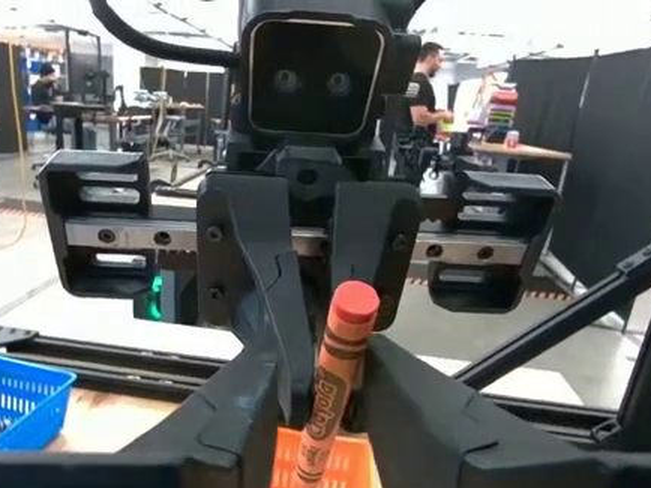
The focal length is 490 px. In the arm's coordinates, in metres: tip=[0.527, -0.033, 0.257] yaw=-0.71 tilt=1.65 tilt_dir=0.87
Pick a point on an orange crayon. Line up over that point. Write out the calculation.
Orange crayon: at (356, 302)
Going straight down, the gripper lands at: (321, 396)
Error right in the picture ~ 0.002 m
Error up in the picture ~ -0.016 m, ignoring height (the point only appears above the landing spot because of the viewpoint)
Picture right, in the arm's axes = (cos(yaw), sin(yaw)) = (cos(-0.71), sin(-0.71)) = (0.758, -0.652)
Picture up, in the arm's axes = (-sin(yaw), cos(yaw)) = (0.652, 0.758)
Move = error right * picture right + error up * picture up = 0.002 * (0.758, -0.652) + (-0.016) * (0.652, 0.758) = (-0.009, -0.013) m
Target = tip + move = (0.527, -0.033) + (-0.009, -0.013) = (0.518, -0.046) m
Distance to move = sqrt((-0.009)**2 + (-0.013)**2) = 0.016 m
Lined up already (within 0.02 m)? 0.016 < 0.02, so yes
